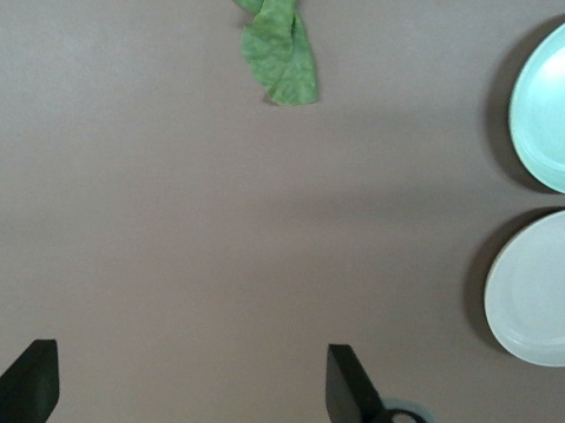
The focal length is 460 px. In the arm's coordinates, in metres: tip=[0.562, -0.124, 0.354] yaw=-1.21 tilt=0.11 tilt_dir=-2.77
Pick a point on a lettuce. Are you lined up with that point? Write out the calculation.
Lettuce: pixel (278, 44)
Going straight down, the gripper lands at: (212, 185)
Error right in the picture ≈ 0.073 m
Error up in the picture ≈ 0.150 m
Picture right, in the arm's axes = (cos(yaw), sin(yaw)) = (cos(-1.21), sin(-1.21)) = (0.353, -0.936)
Picture up, in the arm's axes = (-sin(yaw), cos(yaw)) = (0.936, 0.353)
Move = error right * picture right + error up * picture up = 0.073 * (0.353, -0.936) + 0.150 * (0.936, 0.353) = (0.166, -0.015) m
Target = tip + move = (0.562, -0.124) + (0.166, -0.015) = (0.728, -0.139) m
Distance to move = sqrt(0.166^2 + (-0.015)^2) = 0.167 m
Lined up (within 0.02 m)? 0.167 >= 0.02, so no
